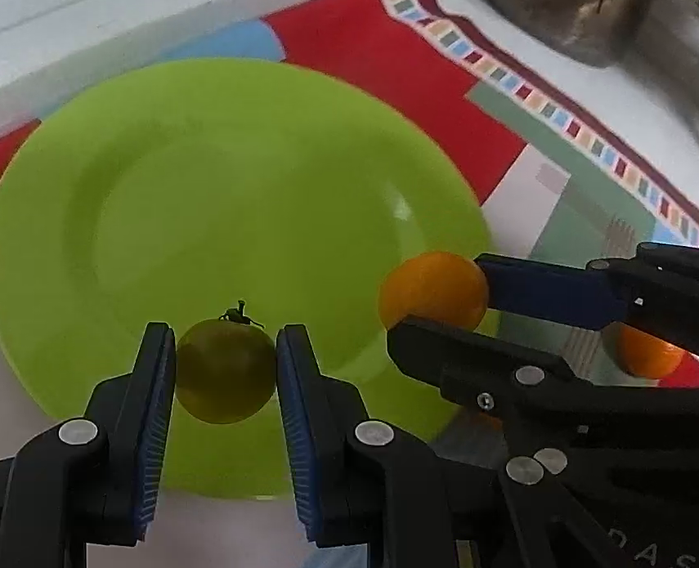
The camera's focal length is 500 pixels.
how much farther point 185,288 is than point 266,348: 66 mm
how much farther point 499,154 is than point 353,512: 231 mm
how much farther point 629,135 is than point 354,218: 155 mm
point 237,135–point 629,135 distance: 350 mm
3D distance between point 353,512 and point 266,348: 59 mm
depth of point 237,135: 236 mm
